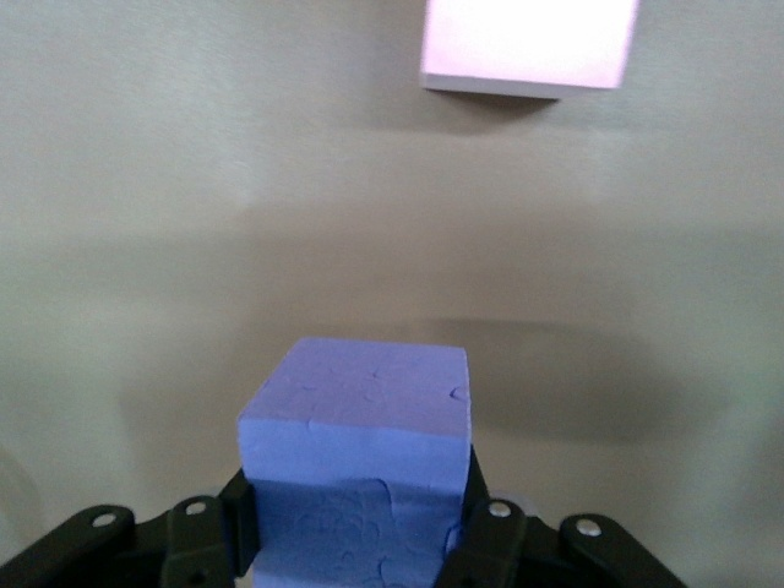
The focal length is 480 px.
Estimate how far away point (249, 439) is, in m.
0.120
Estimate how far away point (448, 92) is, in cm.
20.5
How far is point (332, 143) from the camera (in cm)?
21.5
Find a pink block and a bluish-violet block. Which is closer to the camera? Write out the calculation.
Pink block: at (518, 48), depth ≈ 14.6 cm
Bluish-violet block: at (355, 431), depth ≈ 11.6 cm
Comparison: 11.6 < 14.6
Closer to the camera: bluish-violet block
